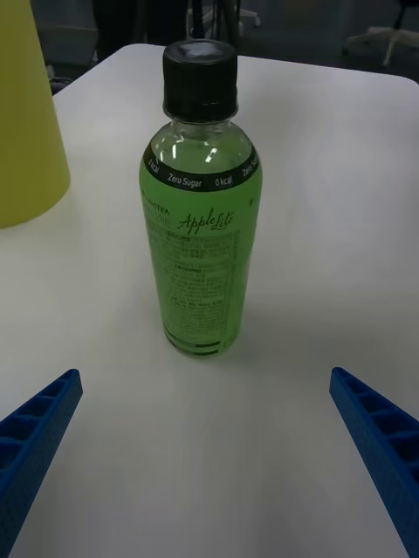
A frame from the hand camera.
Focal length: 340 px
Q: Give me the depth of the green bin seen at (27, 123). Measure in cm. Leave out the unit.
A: 32.0
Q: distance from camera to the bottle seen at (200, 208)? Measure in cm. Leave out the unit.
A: 15.5
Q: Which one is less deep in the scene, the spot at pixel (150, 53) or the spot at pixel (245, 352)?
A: spot at pixel (245, 352)
